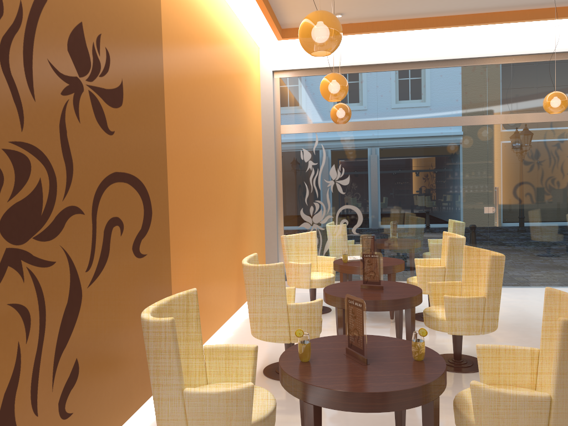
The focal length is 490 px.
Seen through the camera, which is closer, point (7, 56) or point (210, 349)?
point (7, 56)

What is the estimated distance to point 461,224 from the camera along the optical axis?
7.60 metres

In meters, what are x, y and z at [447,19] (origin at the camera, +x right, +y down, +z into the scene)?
(2.32, -2.75, 6.99)

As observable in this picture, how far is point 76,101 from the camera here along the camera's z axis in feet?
8.94

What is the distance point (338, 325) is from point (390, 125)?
4.40 m

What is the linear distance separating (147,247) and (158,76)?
4.43ft

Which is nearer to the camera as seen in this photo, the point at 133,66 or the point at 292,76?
the point at 133,66

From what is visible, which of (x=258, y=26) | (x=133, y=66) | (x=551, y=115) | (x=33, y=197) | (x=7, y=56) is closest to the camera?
(x=7, y=56)

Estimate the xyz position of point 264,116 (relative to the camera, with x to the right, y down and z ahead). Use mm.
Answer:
(-307, -1545, 7899)

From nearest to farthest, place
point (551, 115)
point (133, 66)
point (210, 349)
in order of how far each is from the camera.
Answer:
point (210, 349), point (133, 66), point (551, 115)

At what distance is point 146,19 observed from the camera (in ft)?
12.0

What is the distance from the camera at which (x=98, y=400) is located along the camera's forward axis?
2889 mm

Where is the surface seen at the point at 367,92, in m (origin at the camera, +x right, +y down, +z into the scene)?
(1.31, -1.89, 7.73)

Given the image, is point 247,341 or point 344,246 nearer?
point 247,341

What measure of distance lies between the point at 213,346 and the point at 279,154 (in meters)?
5.36

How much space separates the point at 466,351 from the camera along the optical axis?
4707 mm

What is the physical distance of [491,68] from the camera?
24.4 ft

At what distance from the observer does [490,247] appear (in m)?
7.55

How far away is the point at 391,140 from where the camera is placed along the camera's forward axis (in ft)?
25.3

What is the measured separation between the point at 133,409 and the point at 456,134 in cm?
615

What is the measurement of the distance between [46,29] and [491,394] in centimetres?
275

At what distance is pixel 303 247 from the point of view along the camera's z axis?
676 centimetres

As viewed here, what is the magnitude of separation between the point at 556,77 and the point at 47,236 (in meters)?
7.43
